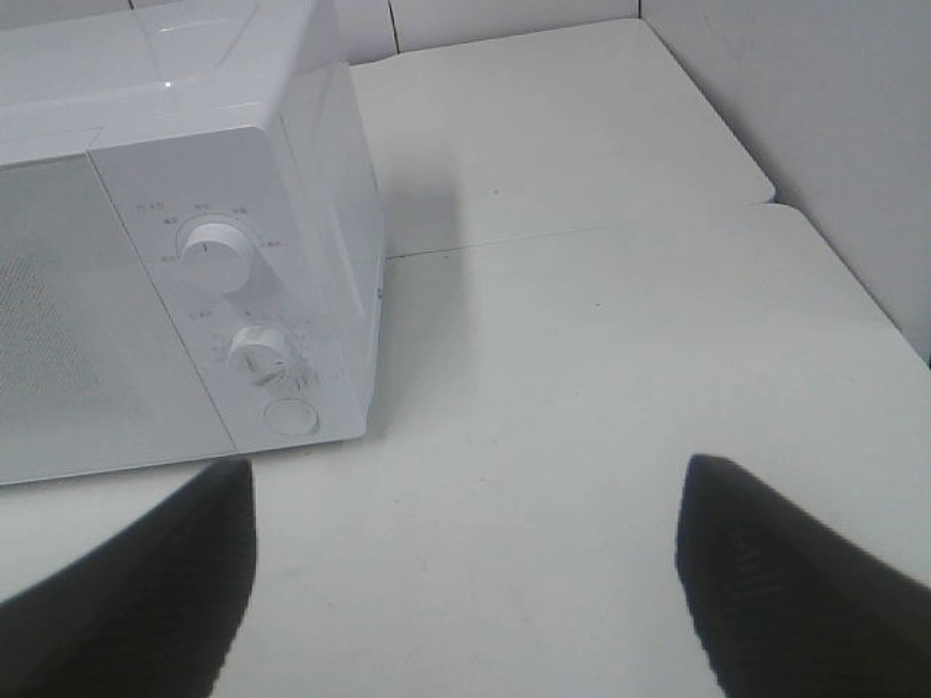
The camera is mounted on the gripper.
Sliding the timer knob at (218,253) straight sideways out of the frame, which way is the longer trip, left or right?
right
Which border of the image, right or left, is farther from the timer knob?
right
